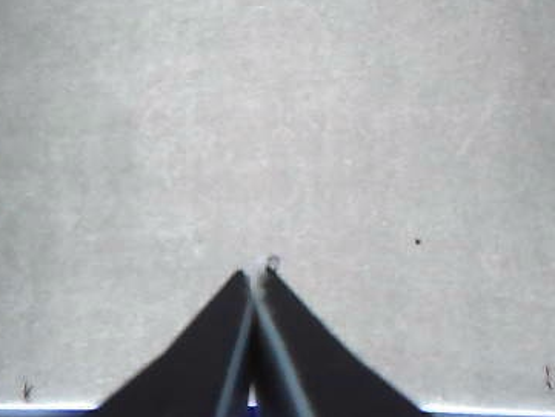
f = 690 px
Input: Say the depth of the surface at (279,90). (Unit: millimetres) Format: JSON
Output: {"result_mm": 349}
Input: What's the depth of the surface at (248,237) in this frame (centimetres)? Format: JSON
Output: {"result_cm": 34.3}
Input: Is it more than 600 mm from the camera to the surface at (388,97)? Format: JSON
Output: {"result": false}
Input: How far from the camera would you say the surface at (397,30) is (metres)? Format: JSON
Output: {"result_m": 0.339}
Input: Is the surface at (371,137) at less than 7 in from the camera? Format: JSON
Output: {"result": false}
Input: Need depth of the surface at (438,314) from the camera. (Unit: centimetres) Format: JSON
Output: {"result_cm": 31.9}
